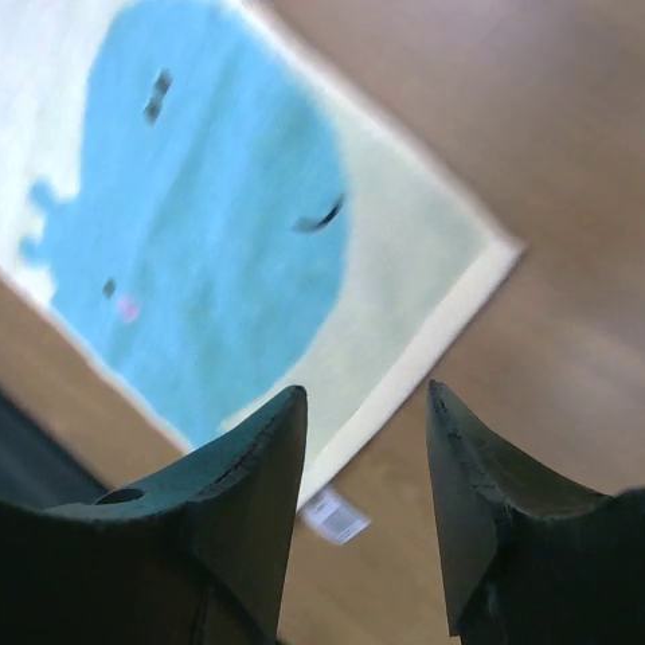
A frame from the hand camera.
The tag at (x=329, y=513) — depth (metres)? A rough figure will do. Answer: Approximately 0.31 metres.
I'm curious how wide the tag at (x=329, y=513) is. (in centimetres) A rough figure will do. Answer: About 3 centimetres.
